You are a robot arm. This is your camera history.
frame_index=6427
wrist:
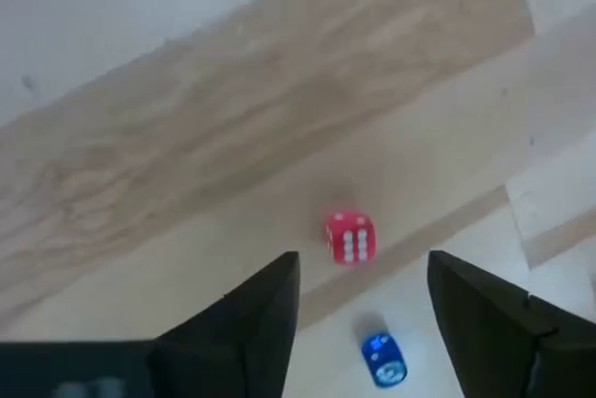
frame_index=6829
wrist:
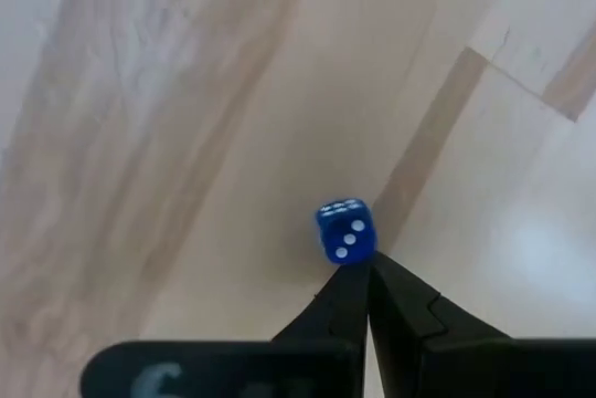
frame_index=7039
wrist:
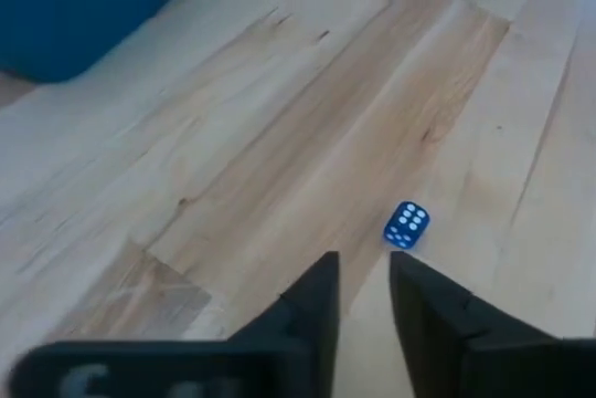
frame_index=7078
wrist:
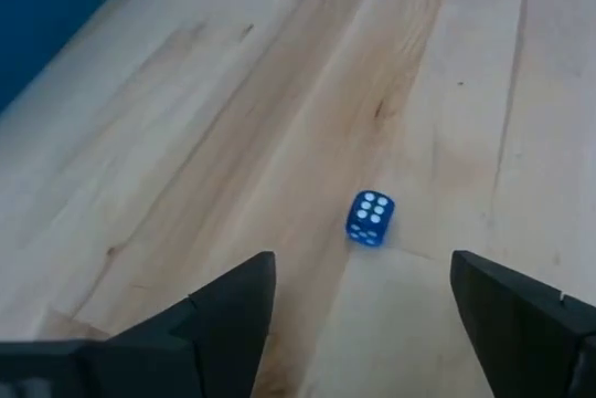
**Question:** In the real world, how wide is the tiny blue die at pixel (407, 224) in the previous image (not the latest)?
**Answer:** Probably around 1.3 centimetres.

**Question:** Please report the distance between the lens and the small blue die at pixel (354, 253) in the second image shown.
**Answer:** 9.5 centimetres, roughly.

